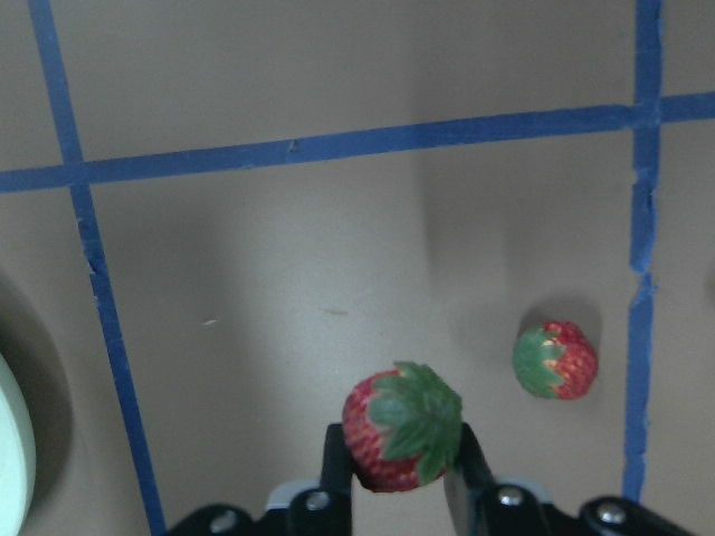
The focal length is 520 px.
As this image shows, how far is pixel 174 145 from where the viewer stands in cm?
21.9

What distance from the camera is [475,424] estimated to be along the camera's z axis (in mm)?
236

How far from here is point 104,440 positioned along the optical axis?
0.263 m

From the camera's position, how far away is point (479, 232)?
213 millimetres

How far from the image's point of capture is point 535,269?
0.214 metres

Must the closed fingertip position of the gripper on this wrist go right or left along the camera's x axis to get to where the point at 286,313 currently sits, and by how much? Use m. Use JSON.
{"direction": "left", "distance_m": 0.045}

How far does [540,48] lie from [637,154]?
5.5cm

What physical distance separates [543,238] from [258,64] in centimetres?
13.4

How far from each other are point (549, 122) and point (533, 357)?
0.091 metres

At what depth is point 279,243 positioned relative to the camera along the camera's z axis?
0.737 feet

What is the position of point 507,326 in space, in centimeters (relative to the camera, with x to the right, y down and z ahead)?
(6.4, 2.4, 22.2)

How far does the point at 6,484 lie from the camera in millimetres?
260

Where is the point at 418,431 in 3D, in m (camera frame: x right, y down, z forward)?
(0.014, 0.039, 0.125)

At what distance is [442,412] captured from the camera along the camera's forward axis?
0.423 feet

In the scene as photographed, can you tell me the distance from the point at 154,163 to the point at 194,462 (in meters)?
0.148

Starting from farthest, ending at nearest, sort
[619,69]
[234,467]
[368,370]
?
[234,467] > [368,370] > [619,69]

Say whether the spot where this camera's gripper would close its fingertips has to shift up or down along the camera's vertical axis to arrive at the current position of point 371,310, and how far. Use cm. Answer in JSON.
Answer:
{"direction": "up", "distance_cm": 4.0}

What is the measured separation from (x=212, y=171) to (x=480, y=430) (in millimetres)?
165

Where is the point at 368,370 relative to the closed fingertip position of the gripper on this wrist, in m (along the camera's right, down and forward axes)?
(-0.008, -0.012, 0.075)

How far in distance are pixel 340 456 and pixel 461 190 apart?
0.118m

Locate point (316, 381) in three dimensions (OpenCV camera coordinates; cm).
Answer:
(-2.0, 5.1, 24.0)

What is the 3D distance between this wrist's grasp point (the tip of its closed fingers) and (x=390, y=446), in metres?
0.039

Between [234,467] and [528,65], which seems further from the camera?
[234,467]

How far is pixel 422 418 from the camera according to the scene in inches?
4.98

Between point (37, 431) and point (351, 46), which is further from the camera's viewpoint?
point (37, 431)

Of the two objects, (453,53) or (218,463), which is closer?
(453,53)

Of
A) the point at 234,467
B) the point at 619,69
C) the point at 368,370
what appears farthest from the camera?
the point at 234,467
